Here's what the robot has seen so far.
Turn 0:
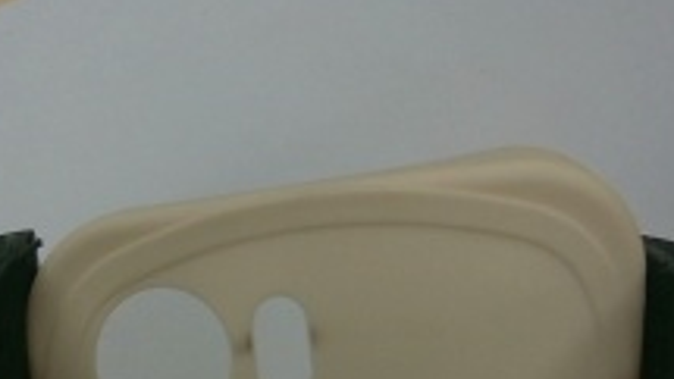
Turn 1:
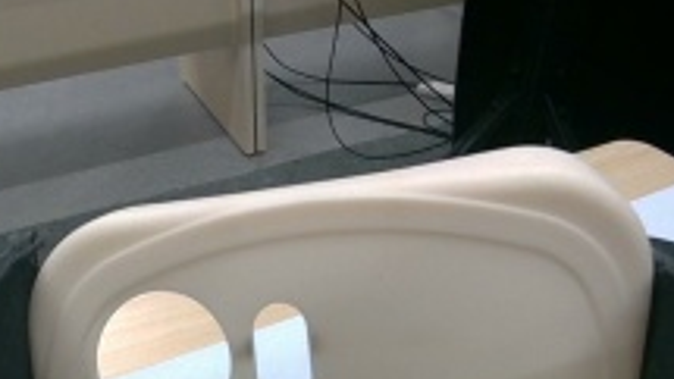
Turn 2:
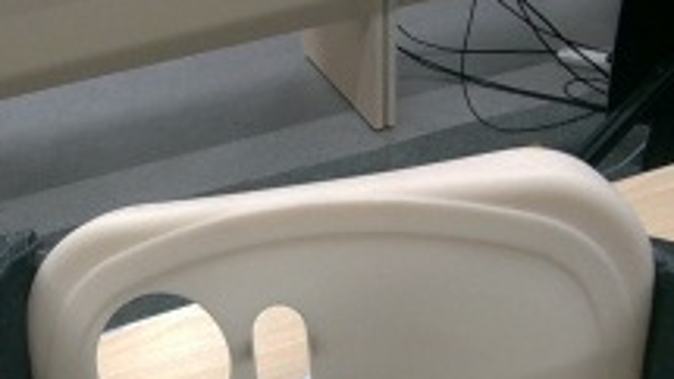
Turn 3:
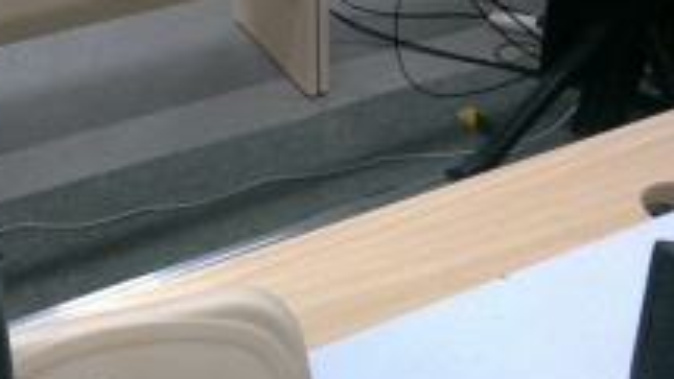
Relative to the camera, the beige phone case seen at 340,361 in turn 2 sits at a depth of 8.7 cm.
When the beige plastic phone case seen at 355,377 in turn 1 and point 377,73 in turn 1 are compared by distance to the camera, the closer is the beige plastic phone case seen at 355,377 in turn 1.
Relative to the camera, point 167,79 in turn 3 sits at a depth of 186.5 cm.
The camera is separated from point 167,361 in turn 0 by 21.1 cm.
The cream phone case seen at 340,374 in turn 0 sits 8.1 cm from the camera.
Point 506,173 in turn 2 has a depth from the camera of 8.6 cm.
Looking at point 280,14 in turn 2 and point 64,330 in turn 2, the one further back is point 280,14 in turn 2.
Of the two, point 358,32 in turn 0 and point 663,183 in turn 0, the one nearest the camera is point 663,183 in turn 0.
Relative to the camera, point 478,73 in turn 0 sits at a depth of 30.8 cm.
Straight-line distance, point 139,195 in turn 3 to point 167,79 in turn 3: 50.8 cm.
